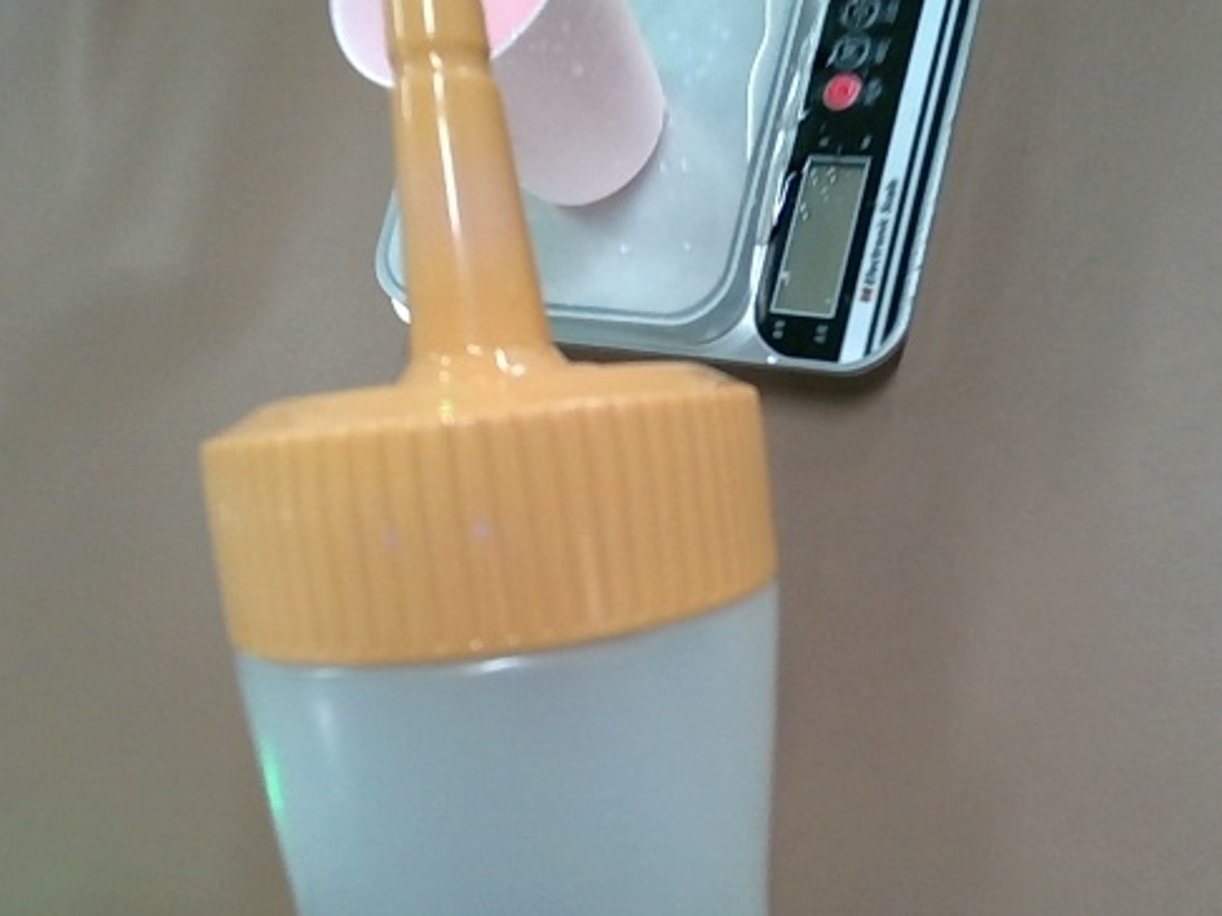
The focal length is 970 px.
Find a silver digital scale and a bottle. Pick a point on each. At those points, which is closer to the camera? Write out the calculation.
Silver digital scale: pixel (766, 237), depth: about 31.8 cm
Bottle: pixel (500, 560), depth: about 7.7 cm
Depths: 7.7 < 31.8
Closer to the camera: bottle
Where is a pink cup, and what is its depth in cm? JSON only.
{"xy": [578, 79], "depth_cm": 26.5}
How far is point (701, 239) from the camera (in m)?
0.311
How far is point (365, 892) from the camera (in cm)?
8.9
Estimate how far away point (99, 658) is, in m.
0.433
